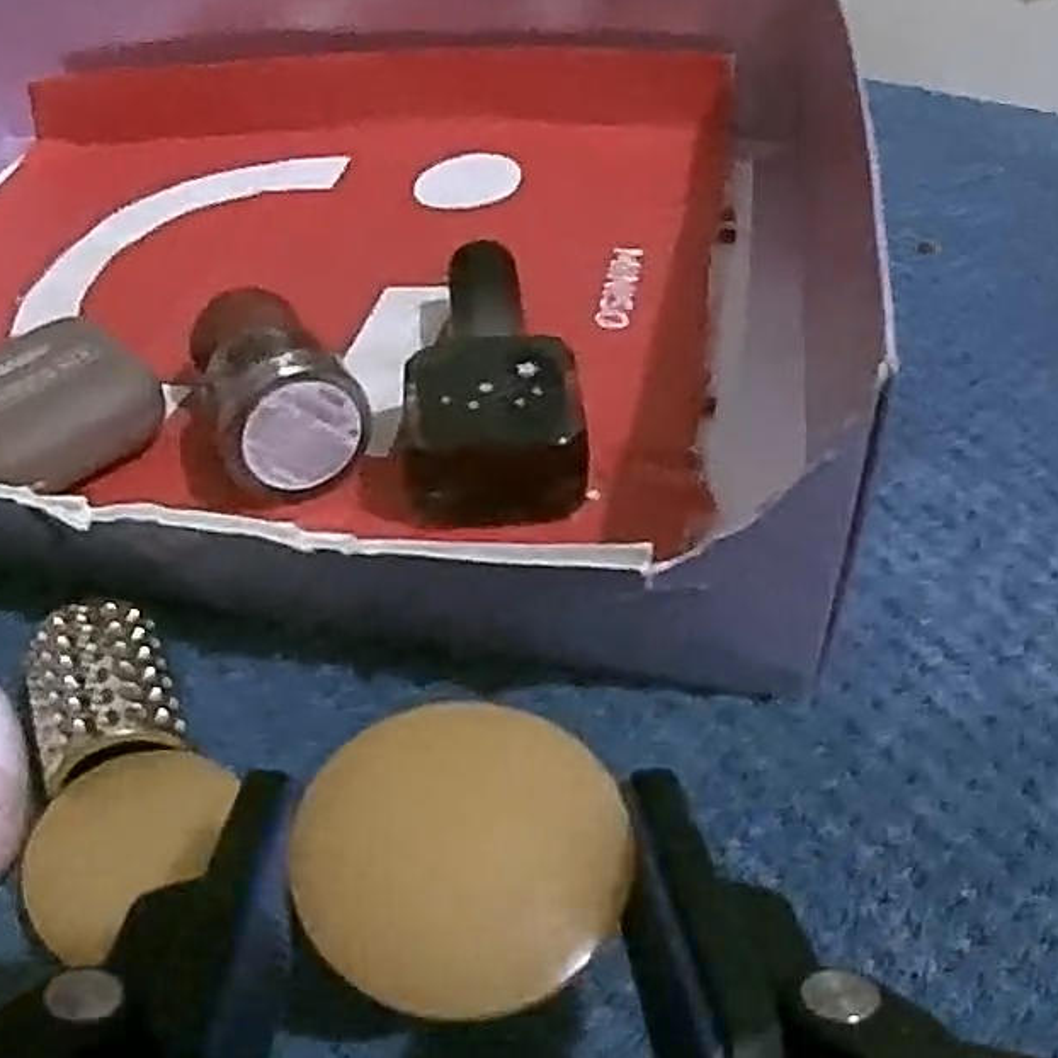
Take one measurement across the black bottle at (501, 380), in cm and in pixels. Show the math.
Real size ≈ 3.3 cm
Opposite edges: (403, 390), (577, 374)
Size in the image = √((577 − 403)² + (390 − 374)²) = 175 px
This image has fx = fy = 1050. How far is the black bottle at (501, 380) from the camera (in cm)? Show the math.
Distance = focal length × real size ÷ size in the image = 1050 × 3.3 ÷ 175 = 19.8 cm
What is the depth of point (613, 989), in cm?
13.5
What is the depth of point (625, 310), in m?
0.245
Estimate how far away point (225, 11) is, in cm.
32.1
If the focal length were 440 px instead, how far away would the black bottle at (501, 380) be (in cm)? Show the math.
Distance = focal length × real size ÷ size in the image = 440 × 3.3 ÷ 175 = 8.3 cm
